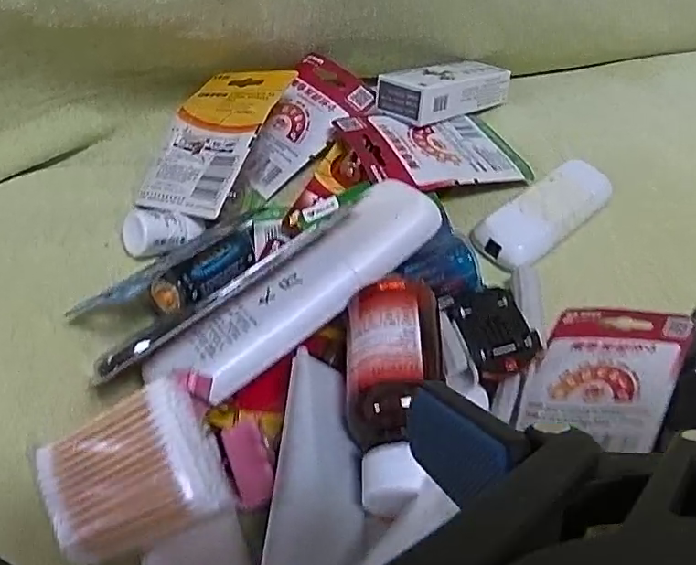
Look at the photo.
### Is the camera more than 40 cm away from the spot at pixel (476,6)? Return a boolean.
true

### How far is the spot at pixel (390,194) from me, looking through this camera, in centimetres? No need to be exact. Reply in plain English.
The distance between the lens and the spot at pixel (390,194) is 35 cm.

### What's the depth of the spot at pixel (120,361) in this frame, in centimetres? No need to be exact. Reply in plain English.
The spot at pixel (120,361) has a depth from the camera of 29 cm.

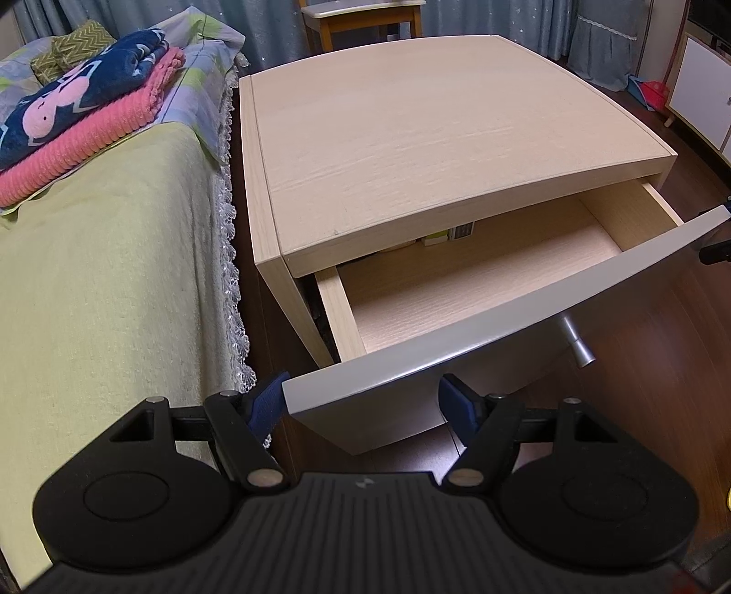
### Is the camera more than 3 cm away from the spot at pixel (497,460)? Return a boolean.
true

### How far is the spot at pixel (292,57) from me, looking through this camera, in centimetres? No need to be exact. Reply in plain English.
The distance between the lens and the spot at pixel (292,57) is 136 cm.

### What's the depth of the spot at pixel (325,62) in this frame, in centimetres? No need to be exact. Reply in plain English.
The spot at pixel (325,62) has a depth from the camera of 39 cm.

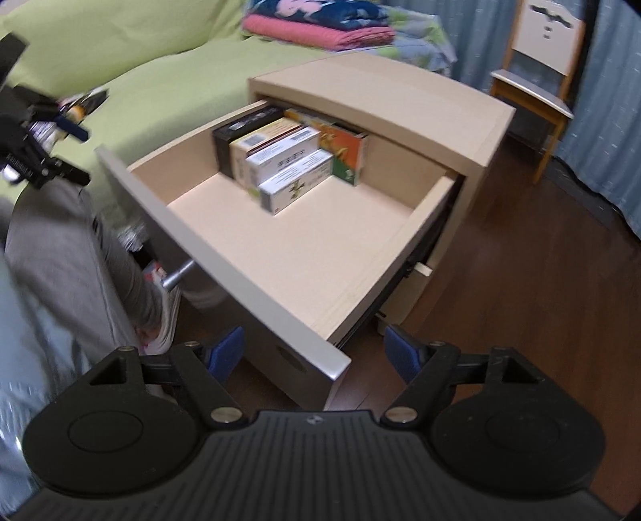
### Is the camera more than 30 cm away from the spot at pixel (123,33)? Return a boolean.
true

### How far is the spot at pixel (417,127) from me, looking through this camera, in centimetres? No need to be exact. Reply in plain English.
The distance between the lens and the spot at pixel (417,127) is 33 cm.

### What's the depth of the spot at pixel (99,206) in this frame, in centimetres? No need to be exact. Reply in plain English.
The spot at pixel (99,206) has a depth from the camera of 49 cm.

